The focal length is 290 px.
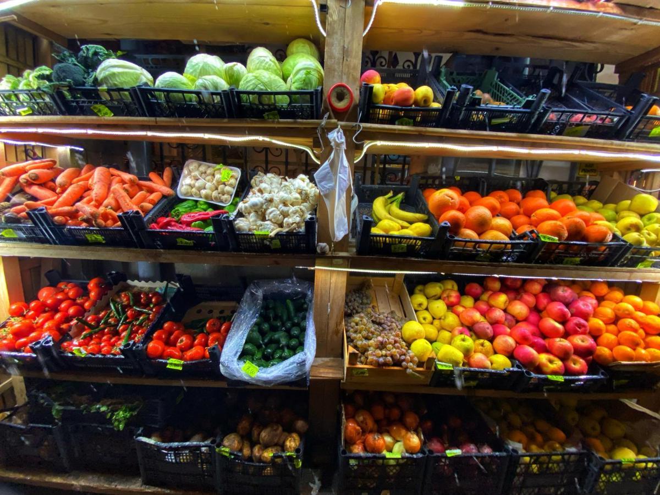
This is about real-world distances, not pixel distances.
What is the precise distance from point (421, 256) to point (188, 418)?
182 centimetres

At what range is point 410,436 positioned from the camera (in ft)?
5.32

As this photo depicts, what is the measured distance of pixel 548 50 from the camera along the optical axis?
5.44 feet

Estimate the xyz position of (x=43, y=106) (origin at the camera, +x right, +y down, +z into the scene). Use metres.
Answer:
(-1.45, -0.72, 1.46)

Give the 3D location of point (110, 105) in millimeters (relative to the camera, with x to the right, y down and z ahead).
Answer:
(-1067, -688, 1394)

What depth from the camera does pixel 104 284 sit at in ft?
7.02

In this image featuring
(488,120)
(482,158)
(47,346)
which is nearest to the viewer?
(488,120)

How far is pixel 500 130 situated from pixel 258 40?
1467 mm

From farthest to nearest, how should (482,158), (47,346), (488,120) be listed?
(482,158) → (47,346) → (488,120)

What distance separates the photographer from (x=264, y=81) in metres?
1.32

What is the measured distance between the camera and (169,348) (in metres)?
1.69

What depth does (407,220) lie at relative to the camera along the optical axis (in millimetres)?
1654

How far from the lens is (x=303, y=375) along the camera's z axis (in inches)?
64.1

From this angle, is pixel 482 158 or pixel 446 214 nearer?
pixel 446 214

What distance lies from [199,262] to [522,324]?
186 centimetres

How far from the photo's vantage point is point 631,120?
1.38 meters

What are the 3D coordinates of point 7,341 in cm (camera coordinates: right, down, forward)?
(-191, 55, 169)

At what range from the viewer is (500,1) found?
1259mm

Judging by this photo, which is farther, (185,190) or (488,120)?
(185,190)

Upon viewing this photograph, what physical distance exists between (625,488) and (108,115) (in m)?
3.49

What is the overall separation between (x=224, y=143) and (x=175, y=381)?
4.59 ft

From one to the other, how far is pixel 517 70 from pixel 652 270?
1.35m

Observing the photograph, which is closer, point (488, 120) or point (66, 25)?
point (488, 120)
